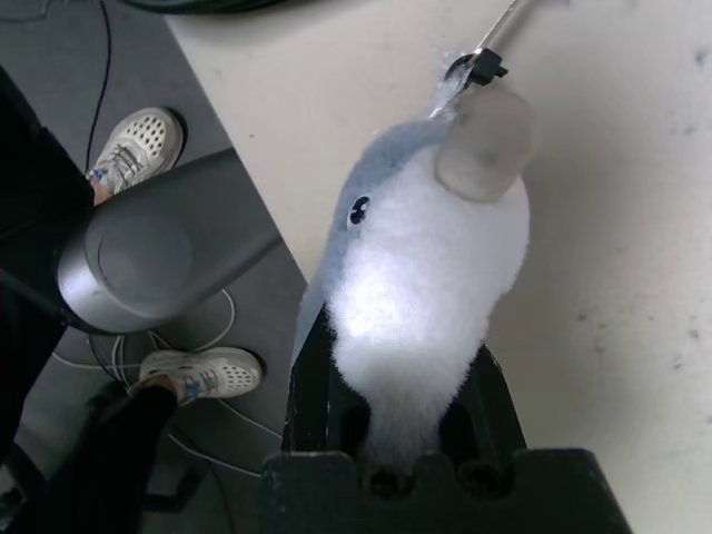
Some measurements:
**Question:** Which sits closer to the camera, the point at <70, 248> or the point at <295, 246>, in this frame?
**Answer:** The point at <295, 246>

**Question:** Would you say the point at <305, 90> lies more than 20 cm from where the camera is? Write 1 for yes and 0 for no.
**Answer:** 0

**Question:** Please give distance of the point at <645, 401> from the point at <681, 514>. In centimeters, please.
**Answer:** 5.2 cm

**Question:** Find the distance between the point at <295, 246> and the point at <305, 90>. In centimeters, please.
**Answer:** 4.6 cm

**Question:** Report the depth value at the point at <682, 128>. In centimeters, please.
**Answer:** 12.0 cm

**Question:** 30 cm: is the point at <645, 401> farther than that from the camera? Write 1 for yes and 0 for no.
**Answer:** 0

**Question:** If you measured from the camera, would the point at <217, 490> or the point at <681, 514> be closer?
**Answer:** The point at <681, 514>

